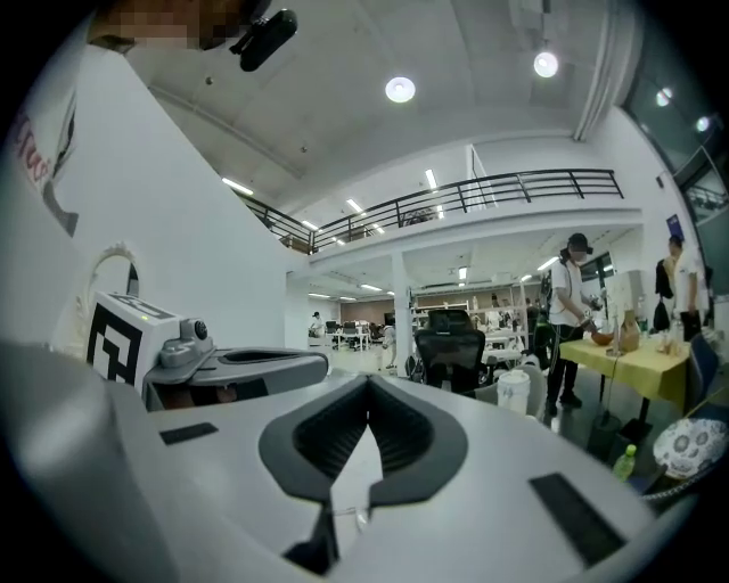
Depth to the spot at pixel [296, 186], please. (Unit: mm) Looks like 4674 mm.
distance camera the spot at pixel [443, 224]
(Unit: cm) 275.8 cm from the camera.
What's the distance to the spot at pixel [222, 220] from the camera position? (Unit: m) It's 1.321 m away.
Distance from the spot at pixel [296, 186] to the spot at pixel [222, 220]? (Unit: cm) It's about 432.1 cm.
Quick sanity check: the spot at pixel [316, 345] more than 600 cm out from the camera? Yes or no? no
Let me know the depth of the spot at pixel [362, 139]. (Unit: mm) Its depth is about 3202 mm.
